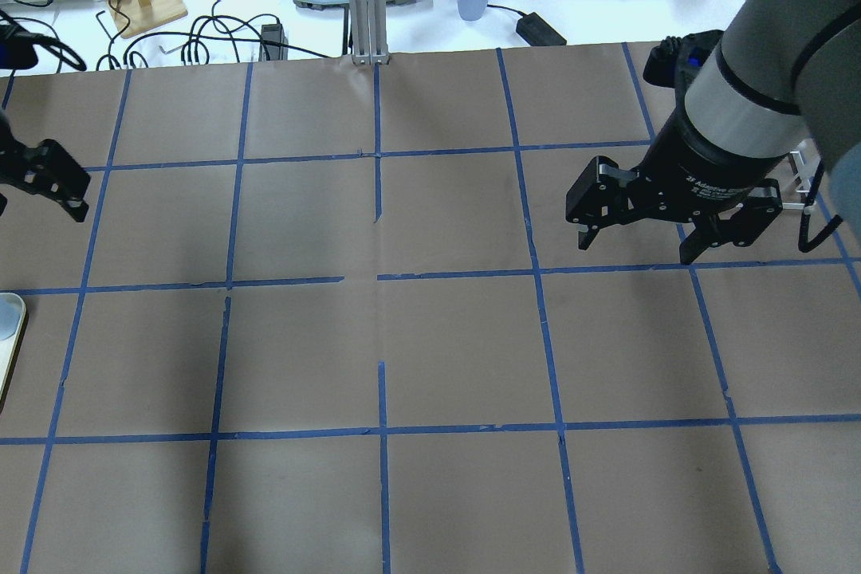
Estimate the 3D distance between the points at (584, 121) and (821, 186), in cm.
79.7
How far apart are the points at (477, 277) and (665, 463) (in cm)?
36.0
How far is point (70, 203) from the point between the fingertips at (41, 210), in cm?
6.0
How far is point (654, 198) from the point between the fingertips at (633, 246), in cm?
9.4
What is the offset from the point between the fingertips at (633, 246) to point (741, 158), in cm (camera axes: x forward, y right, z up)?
-15.0, -0.1, 4.8
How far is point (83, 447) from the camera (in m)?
0.799
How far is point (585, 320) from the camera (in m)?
0.834
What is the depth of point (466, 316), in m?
0.846
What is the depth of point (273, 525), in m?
0.743
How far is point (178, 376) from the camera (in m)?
0.834
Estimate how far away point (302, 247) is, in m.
0.912
